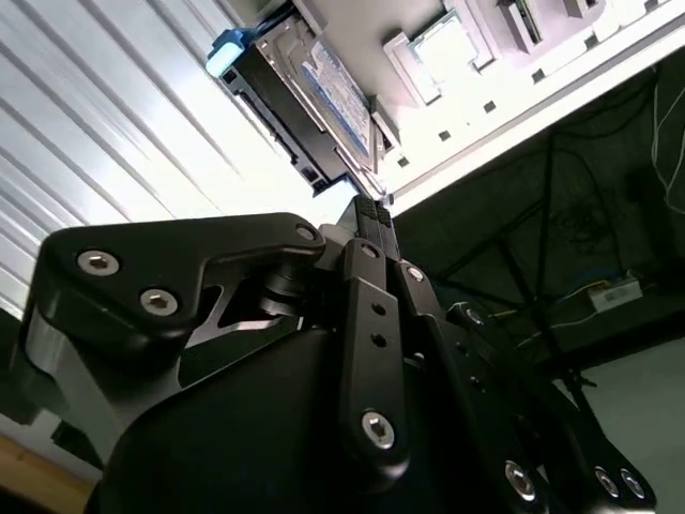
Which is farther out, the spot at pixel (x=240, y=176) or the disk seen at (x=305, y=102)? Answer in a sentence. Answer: When the spot at pixel (x=240, y=176) and the disk seen at (x=305, y=102) are compared by camera distance, the farther is the spot at pixel (x=240, y=176).
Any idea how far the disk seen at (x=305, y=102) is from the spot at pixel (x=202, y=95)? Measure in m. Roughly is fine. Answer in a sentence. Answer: As the crow flies, the disk seen at (x=305, y=102) to the spot at pixel (x=202, y=95) is 0.19 m.
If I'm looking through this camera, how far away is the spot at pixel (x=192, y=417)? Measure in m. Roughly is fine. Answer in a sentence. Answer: The estimated depth of the spot at pixel (x=192, y=417) from the camera is 0.06 m.
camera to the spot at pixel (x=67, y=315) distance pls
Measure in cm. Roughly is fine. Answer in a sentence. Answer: The distance from the camera to the spot at pixel (x=67, y=315) is 7 cm.
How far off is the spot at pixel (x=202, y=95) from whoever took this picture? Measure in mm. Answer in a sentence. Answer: The camera sees the spot at pixel (x=202, y=95) at a depth of 336 mm.
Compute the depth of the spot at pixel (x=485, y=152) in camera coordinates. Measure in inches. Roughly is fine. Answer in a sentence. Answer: From the viewpoint of this photo, the spot at pixel (x=485, y=152) is 14 in away.
